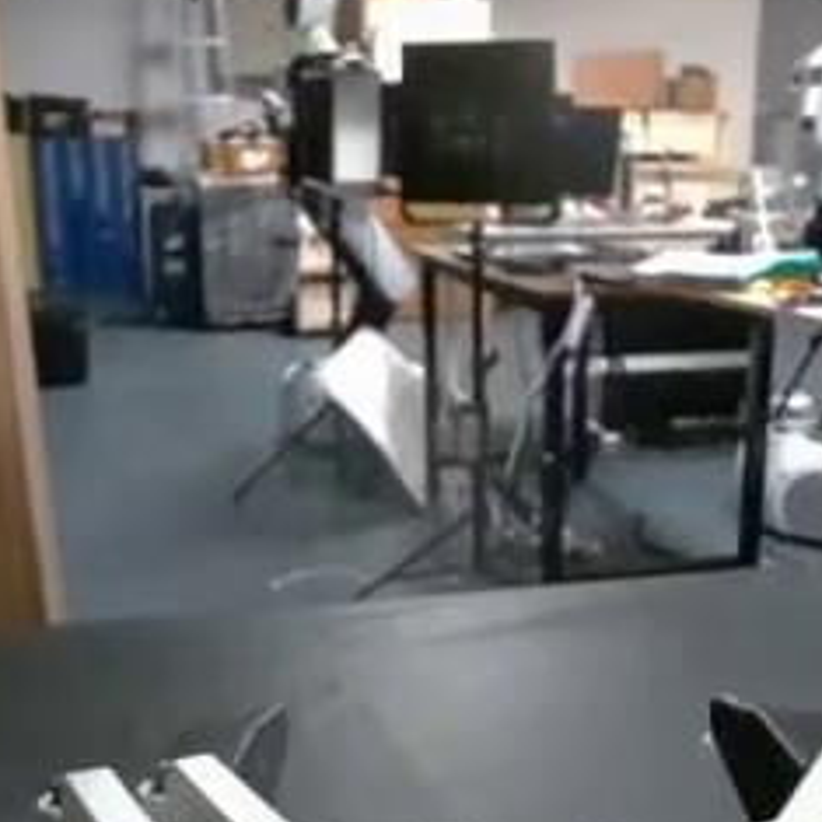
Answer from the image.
- Say the depth of the dark monitor @ (477, 127). (Unit: meters) Roughly is fine.
- about 2.3 metres
- Set the gripper width for the dark monitor @ (477, 127): how wide is it (meters)? Roughly is fine.
- about 0.3 metres
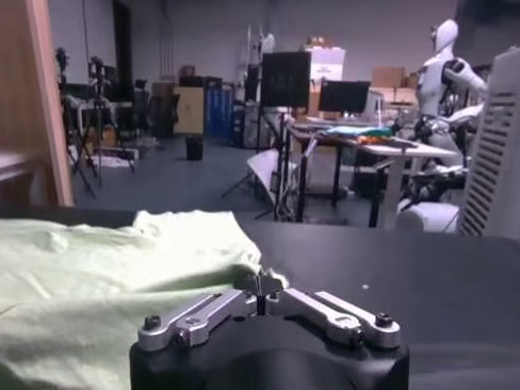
- Say the depth of the dark monitor @ (342, 95). (Unit: meters) Roughly is fine.
- about 3.7 metres
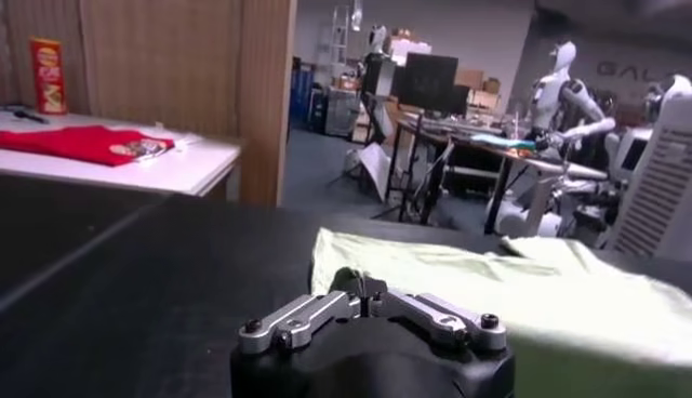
- Say the depth of the dark monitor @ (430, 69). (Unit: meters) Roughly is fine.
- about 2.2 metres
